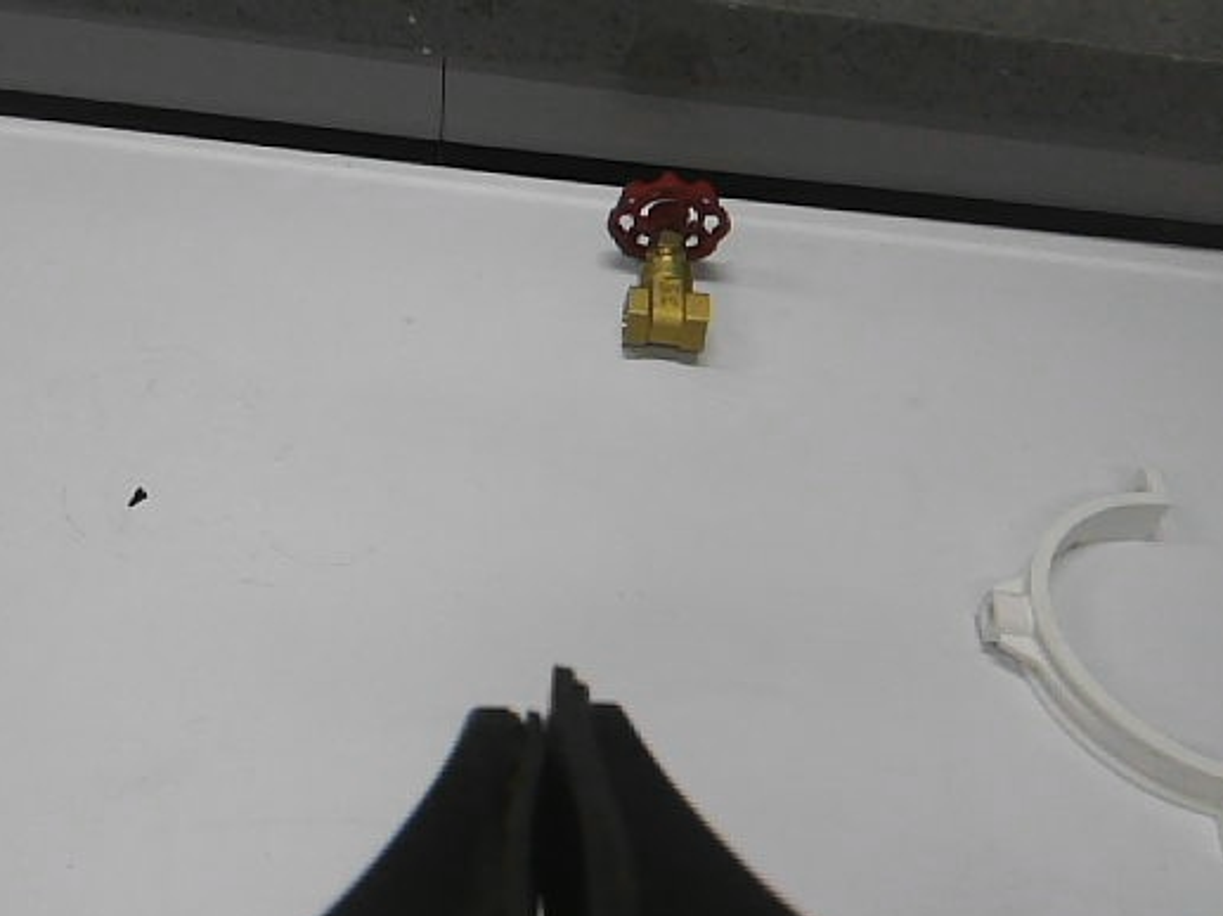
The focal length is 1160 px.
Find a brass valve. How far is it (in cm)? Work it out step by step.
Pixel: (668, 223)
Edge pixels: (659, 344), (673, 174)
Apparent size = √((673 − 659)² + (344 − 174)²) = 171 px
Actual size ≈ 7.1 cm
Depth = focal length × actual size / apparent size = 1160 × 7.1 / 171 = 48.2 cm
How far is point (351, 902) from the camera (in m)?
0.08
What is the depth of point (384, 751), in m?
0.35
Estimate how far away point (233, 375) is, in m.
0.45
